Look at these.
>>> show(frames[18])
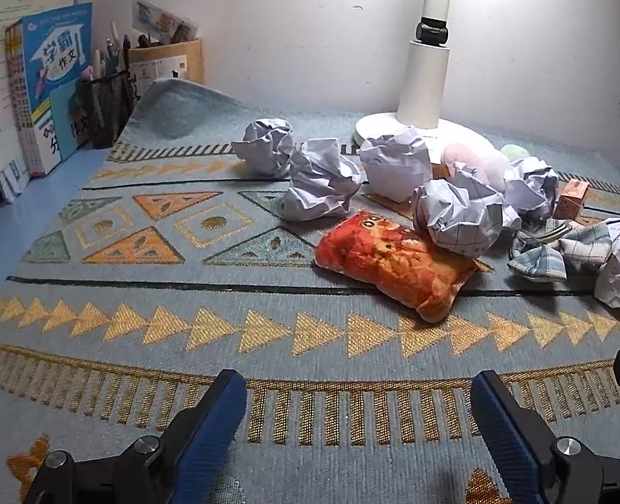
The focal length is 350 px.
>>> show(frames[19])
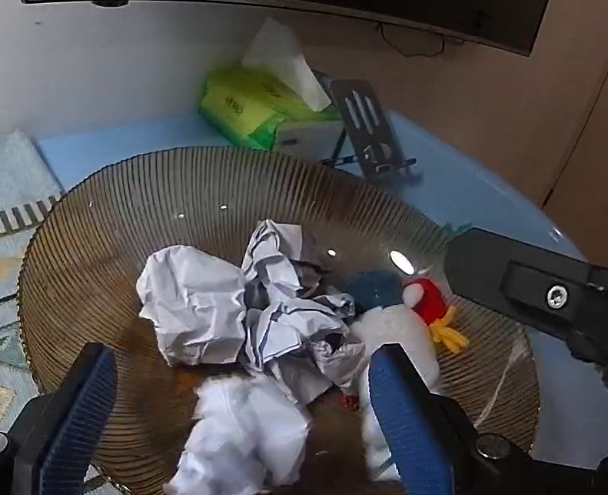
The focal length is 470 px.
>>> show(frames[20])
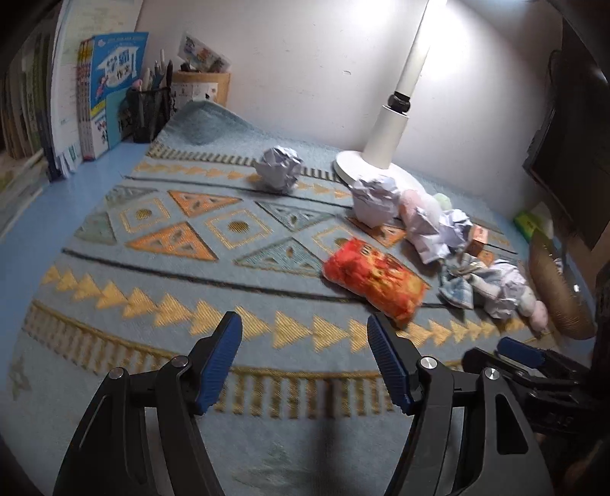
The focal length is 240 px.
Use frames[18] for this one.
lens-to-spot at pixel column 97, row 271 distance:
20.4 centimetres
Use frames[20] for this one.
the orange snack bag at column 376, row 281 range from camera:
16.9 centimetres
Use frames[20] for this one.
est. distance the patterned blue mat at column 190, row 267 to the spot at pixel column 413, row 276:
17.6 centimetres
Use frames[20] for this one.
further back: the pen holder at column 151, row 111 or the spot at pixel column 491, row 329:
the pen holder at column 151, row 111
